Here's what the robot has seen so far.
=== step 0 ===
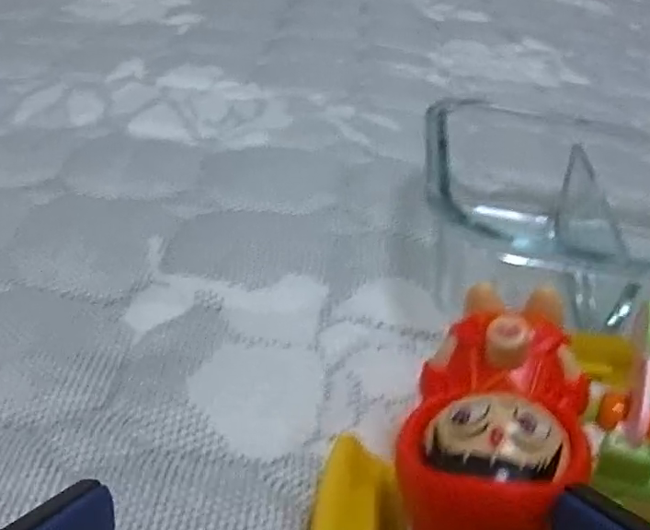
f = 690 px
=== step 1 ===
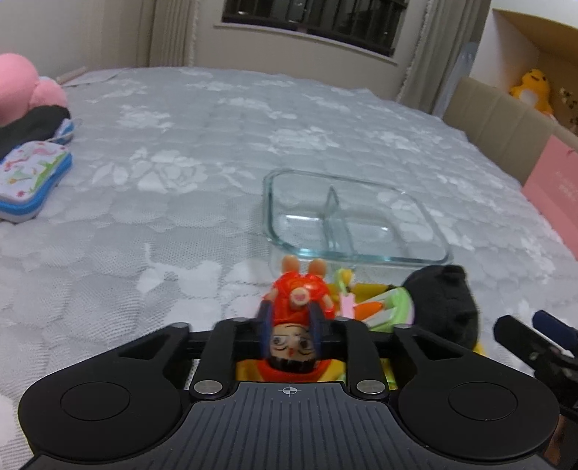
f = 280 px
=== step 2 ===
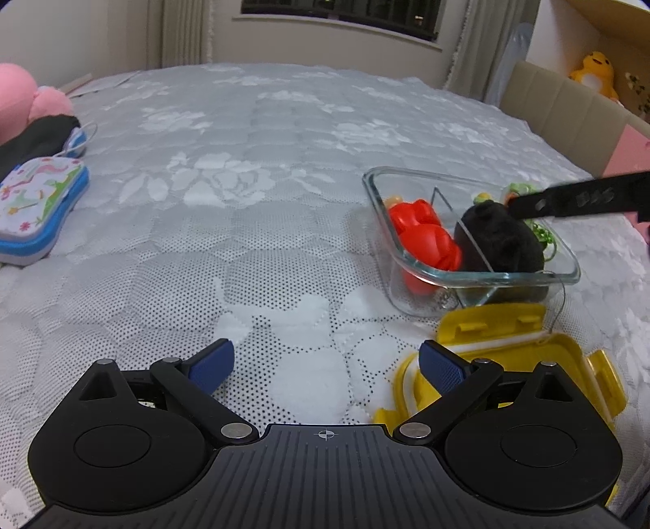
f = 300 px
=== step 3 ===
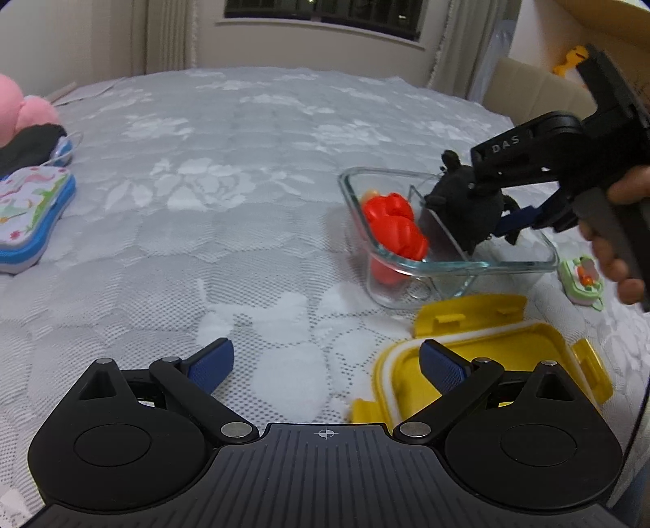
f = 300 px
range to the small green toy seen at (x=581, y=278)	25.7 cm
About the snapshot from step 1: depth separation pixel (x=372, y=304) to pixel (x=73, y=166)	14.6 cm
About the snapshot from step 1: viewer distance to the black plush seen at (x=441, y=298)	17.2 cm
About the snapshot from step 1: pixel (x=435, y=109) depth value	187.7 cm
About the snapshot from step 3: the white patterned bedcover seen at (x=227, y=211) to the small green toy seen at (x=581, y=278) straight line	39.1 cm
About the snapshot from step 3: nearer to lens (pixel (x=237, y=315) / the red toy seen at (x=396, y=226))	Pixel (x=237, y=315)
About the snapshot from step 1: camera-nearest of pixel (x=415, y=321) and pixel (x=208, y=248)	Pixel (x=415, y=321)
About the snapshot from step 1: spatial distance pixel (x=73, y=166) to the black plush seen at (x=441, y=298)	49.5 cm
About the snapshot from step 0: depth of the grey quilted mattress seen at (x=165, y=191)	32.6 cm
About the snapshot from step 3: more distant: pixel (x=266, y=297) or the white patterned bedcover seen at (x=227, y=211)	The white patterned bedcover seen at (x=227, y=211)
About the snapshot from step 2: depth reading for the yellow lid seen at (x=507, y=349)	19.4 cm
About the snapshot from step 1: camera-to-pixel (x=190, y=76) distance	87.8 cm
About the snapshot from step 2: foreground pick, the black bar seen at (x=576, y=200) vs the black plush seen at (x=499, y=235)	The black bar
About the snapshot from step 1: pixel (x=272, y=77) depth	104.9 cm
